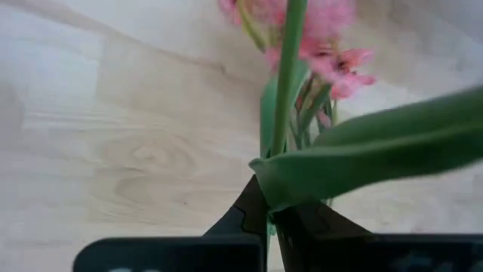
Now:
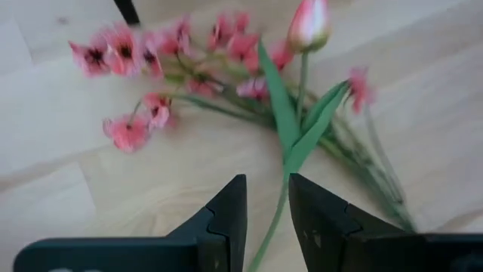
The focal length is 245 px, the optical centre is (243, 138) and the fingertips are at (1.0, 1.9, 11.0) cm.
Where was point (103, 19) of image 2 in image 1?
out of view
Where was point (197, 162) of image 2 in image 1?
[208, 119]
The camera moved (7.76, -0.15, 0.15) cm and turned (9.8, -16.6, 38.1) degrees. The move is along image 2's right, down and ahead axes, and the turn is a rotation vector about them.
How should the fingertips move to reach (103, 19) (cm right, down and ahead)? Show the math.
In image 1: out of view, so can't triangulate
Depth by eye ≈ 22.6 cm
Right of the camera ≈ -13.1 cm
Down from the camera ≈ -11.1 cm
From the fingertips = (right, down, depth) - fingertips = (-13.1, -11.1, 22.6) - (1.0, 1.9, 11.0) = (-14.1, -13.0, 11.6) cm
Would closing now pinch that exact spot? no
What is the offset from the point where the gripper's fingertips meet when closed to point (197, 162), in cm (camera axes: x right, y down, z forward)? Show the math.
In image 1: (208, 119)
Lens distortion: small
Without the rotation = (208, 119) rotated by (-9.8, 16.6, -38.1) degrees = (284, 161)
Parallax in x = 284 - 197 = 87 px
Pixels from centre = 284 - 243 = 41 px
Depth = (focal length × move right - pixels from centre × move ahead) / parallax = (245 × 7.76 - 41 × 0.15) / 87 = (1901.2 - 6.15) / 87 = 1895.05 / 87 = 21.8 cm
Right of the camera = (x - centre x) × depth / focal length = (197 - 243) × 21.8 / 245 = -4.1 cm
Down from the camera = (y - centre y) × depth / focal length = (162 - 138) × 21.8 / 245 = 2.1 cm
From the fingertips = (right, down, depth) - fingertips = (-4.1, 2.1, 21.8) - (1.0, 1.9, 11.0) = (-5.1, 0.2, 10.8) cm
Would closing now pinch that exact spot? no
